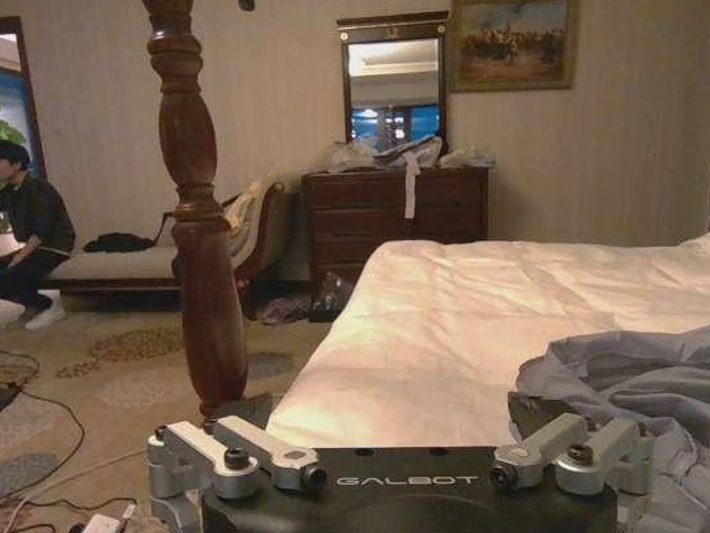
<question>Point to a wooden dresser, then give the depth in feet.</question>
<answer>(394, 220), 10.9 feet</answer>
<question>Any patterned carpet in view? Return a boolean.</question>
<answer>True</answer>
